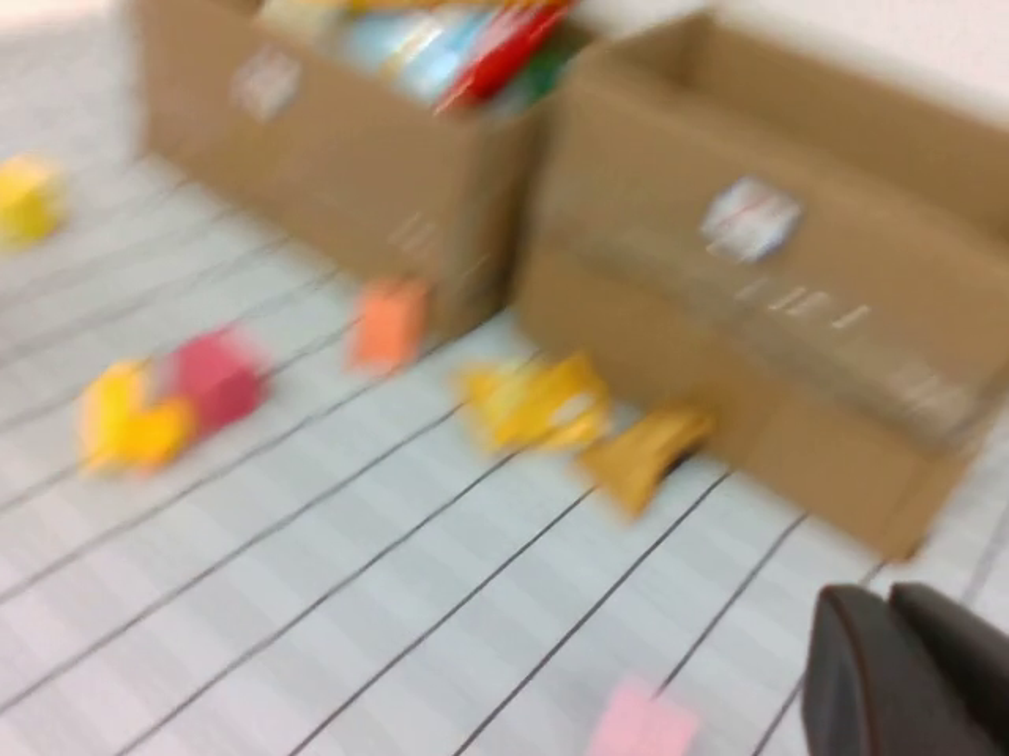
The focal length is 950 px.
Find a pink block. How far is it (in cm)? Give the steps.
Location: (218, 374)
Edges: (193, 340), (243, 417)
Span in the image = √((243 − 193)² + (417 − 340)²) = 92 px
Real span ≈ 5.0 cm
Depth = focal length × real span ÷ span in the image = 950 × 5.0 ÷ 92 = 51.6 cm
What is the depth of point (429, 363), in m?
0.599
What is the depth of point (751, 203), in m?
0.483
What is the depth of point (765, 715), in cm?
45.0
